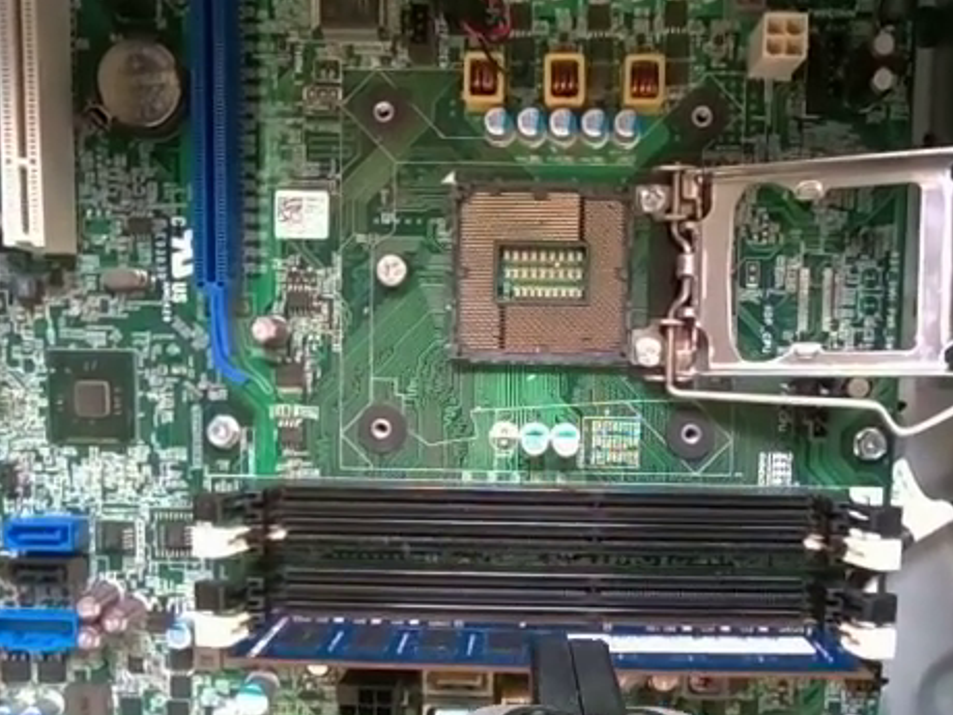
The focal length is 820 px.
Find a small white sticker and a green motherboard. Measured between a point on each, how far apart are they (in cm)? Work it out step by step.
Small white sticker: at (299, 208), depth ≈ 19.4 cm
Green motherboard: at (452, 266), depth ≈ 19.3 cm
Offset across the image ≈ 3.9 cm
Depth offset = 19.4 - 19.3 = 0.1 cm
Straight-line distance = √(offset across the image² + depth offset²) = √(3.9² + 0.1²) = 3.9 cm
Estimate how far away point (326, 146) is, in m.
0.192
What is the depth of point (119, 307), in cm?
19.7
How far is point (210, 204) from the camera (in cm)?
18.7
